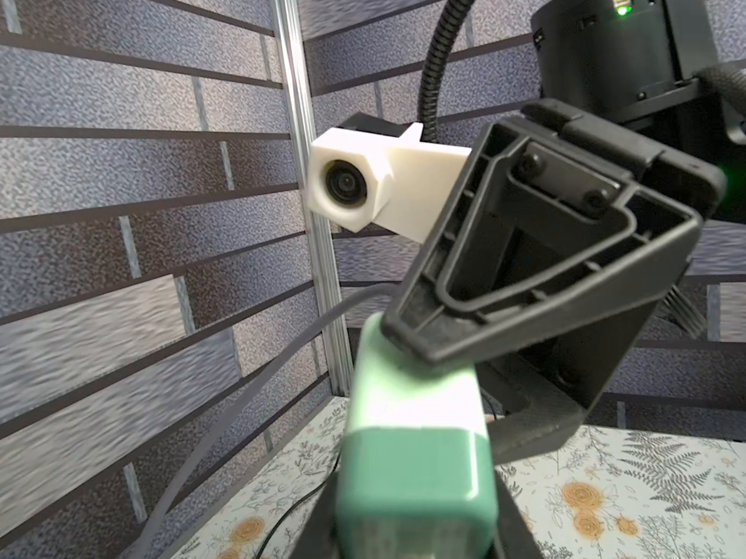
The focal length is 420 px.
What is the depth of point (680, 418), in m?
0.629
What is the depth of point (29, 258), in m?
0.425
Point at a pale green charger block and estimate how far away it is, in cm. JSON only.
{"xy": [416, 473], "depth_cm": 6.9}
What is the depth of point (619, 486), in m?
0.502
